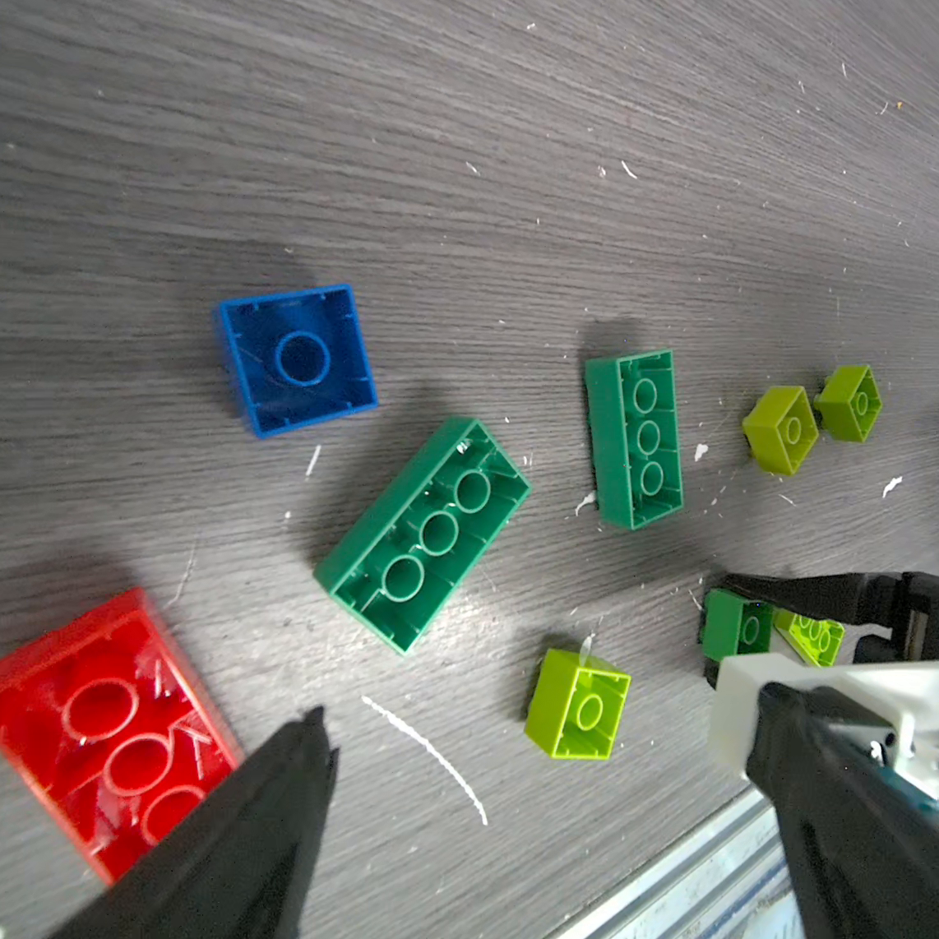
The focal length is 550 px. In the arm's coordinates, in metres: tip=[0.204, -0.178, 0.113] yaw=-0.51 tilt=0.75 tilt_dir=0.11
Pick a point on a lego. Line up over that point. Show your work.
Lego: pixel (425, 536)
Spot straight below the gripper: (373, 618)
Offset right in the picture ≈ 0.019 m
Offset up in the picture ≈ 0.019 m
Picture right, in the arm's axes = (cos(yaw), sin(yaw)) = (cos(-0.51), sin(-0.51)) = (0.873, -0.488)
Picture up, in the arm's axes = (-sin(yaw), cos(yaw)) = (0.488, 0.873)
Move = offset right * picture right + offset up * picture up = 0.019 * (0.873, -0.488) + 0.019 * (0.488, 0.873) = (0.026, 0.007) m
Target = tip + move = (0.204, -0.178) + (0.026, 0.007) = (0.230, -0.171) m
Length of the move = sqrt(0.026^2 + 0.007^2) = 0.027 m
Lined up already (within 0.02 m)? 0.027 >= 0.02, so no
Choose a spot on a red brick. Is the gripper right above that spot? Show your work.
Red brick: pixel (104, 737)
Spot straight below the gripper: (373, 618)
Offset right in the picture ≈ -0.060 m
Offset up in the picture ≈ -0.013 m
Picture right, in the arm's axes = (cos(yaw), sin(yaw)) = (cos(-0.51), sin(-0.51)) = (0.873, -0.488)
Picture up, in the arm's axes = (-sin(yaw), cos(yaw)) = (0.488, 0.873)
Move = offset right * picture right + offset up * picture up = -0.060 * (0.873, -0.488) + (-0.013) * (0.488, 0.873) = (-0.059, 0.018) m
Target = tip + move = (0.204, -0.178) + (-0.059, 0.018) = (0.145, -0.160) m
Length of the move = sqrt((-0.059)^2 + 0.018^2) = 0.062 m
Lined up (within 0.02 m)? 0.062 >= 0.02, so no
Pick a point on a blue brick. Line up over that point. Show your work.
Blue brick: pixel (298, 359)
Spot straight below the gripper: (373, 618)
Offset right in the picture ≈ -0.018 m
Offset up in the picture ≈ 0.068 m
Picture right, in the arm's axes = (cos(yaw), sin(yaw)) = (cos(-0.51), sin(-0.51)) = (0.873, -0.488)
Picture up, in the arm's axes = (-sin(yaw), cos(yaw)) = (0.488, 0.873)
Move = offset right * picture right + offset up * picture up = -0.018 * (0.873, -0.488) + 0.068 * (0.488, 0.873) = (0.017, 0.068) m
Target = tip + move = (0.204, -0.178) + (0.017, 0.068) = (0.221, -0.110) m
Length of the move = sqrt(0.017^2 + 0.068^2) = 0.070 m
Lined up already (within 0.02 m)? 0.070 >= 0.02, so no
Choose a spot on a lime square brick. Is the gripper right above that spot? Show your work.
Lime square brick: pixel (577, 705)
Spot straight below the gripper: (373, 618)
Offset right in the picture ≈ 0.079 m
Offset up in the picture ≈ -0.050 m
Picture right, in the arm's axes = (cos(yaw), sin(yaw)) = (cos(-0.51), sin(-0.51)) = (0.873, -0.488)
Picture up, in the arm's axes = (-sin(yaw), cos(yaw)) = (0.488, 0.873)
Move = offset right * picture right + offset up * picture up = 0.079 * (0.873, -0.488) + (-0.050) * (0.488, 0.873) = (0.045, -0.082) m
Target = tip + move = (0.204, -0.178) + (0.045, -0.082) = (0.249, -0.260) m
Length of the move = sqrt(0.045^2 + (-0.082)^2) = 0.094 m
Lined up (within 0.02 m)? 0.094 >= 0.02, so no
